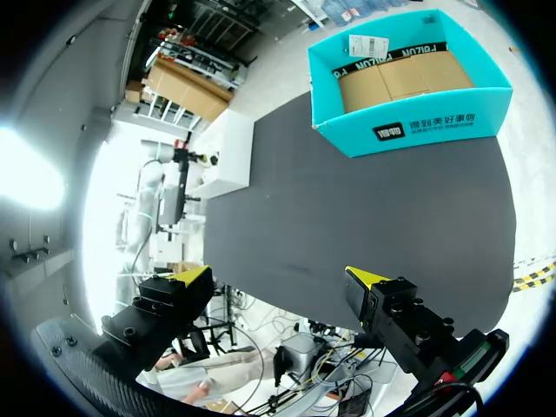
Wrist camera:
Q: If I drew a straight line from the mat near (373, 209) to point (200, 245), how long would it be?
A: 3034 millimetres
Q: Which one's further back, point (287, 217) or the mat near (373, 209)?
A: point (287, 217)
Q: i need the depth for the teal box near (417, 130)
A: 246 millimetres
Q: Depth of point (200, 245) from the viewer?
A: 2881 millimetres
Q: I need to know if point (285, 90) is closer than 800 millimetres to the camera. True or false?
A: false
Q: does point (228, 86) exceed 1000 millimetres in distance from the camera
True or false?
A: true
